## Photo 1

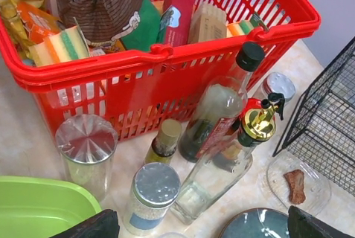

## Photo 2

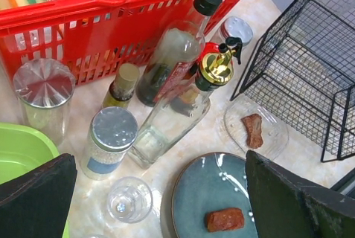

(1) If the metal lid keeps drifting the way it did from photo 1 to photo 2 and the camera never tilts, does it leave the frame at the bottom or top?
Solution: Top.
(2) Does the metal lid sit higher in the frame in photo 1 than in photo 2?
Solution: No.
